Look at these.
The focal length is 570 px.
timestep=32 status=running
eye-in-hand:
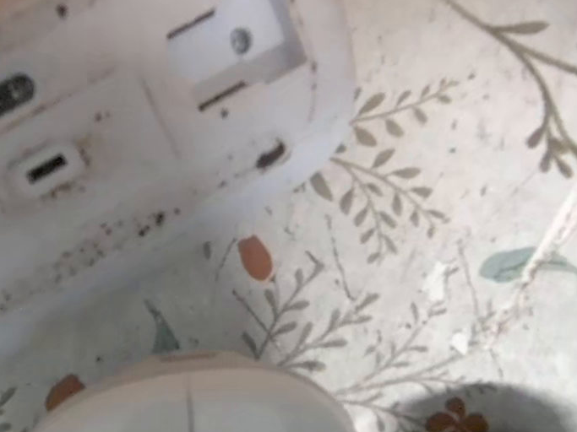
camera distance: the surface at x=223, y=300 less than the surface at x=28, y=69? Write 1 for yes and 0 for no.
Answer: 0
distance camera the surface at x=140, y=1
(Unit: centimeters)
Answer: 8.3 centimeters.
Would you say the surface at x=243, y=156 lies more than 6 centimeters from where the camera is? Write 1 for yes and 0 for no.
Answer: 1
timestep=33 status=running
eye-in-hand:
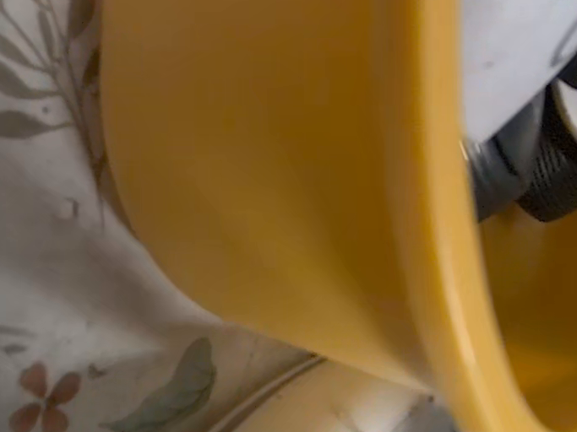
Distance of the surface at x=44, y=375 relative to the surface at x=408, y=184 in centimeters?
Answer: 7.0 centimeters.
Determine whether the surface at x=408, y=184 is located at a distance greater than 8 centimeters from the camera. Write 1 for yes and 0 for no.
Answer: 0
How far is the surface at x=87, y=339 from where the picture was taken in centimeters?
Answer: 9.4 centimeters.
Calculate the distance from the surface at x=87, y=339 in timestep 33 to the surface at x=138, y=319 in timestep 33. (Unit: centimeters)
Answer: 1.1 centimeters.
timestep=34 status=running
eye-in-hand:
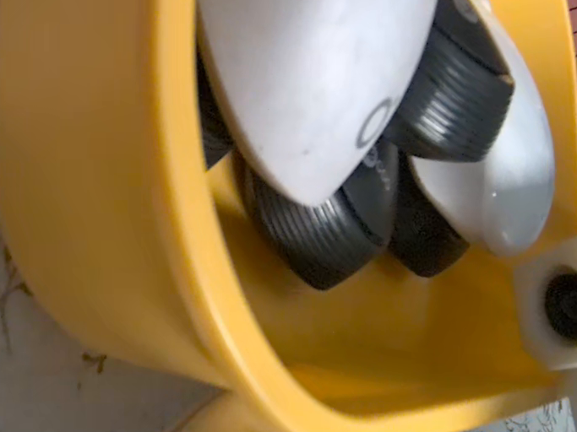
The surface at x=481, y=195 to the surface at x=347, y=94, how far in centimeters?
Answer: 10.1 centimeters.
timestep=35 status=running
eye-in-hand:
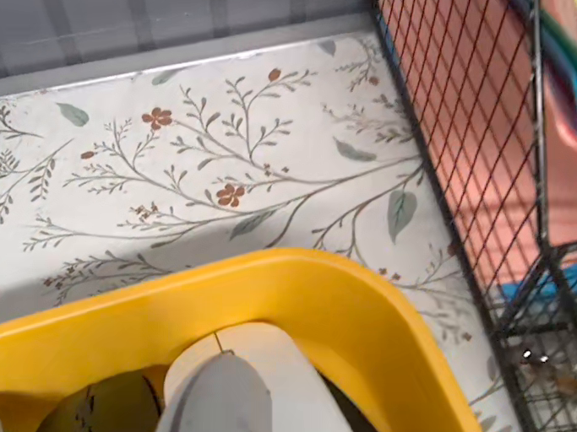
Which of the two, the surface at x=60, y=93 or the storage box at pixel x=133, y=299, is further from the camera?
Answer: The surface at x=60, y=93.
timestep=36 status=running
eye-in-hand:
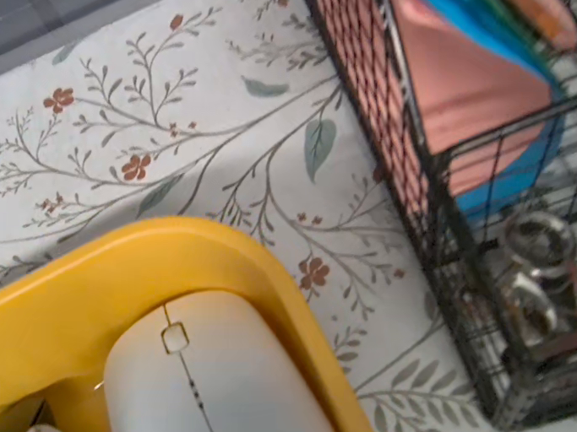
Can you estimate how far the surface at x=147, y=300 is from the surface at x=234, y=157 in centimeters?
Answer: 9.8 centimeters.
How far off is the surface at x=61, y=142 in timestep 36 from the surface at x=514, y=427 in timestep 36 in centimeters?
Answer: 24.1 centimeters.
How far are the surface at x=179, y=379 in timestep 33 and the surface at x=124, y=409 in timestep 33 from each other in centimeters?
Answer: 1.3 centimeters.
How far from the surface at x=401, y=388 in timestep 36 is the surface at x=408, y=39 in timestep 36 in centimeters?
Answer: 11.1 centimeters.
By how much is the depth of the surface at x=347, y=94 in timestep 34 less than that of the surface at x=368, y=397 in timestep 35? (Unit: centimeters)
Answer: 13.4 centimeters.
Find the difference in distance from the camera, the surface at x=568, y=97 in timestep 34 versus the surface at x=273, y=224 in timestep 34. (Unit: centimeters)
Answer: 10.4 centimeters.
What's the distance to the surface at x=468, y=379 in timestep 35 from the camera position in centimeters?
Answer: 26.2 centimeters.
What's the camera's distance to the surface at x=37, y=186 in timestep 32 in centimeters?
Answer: 8.3 centimeters.
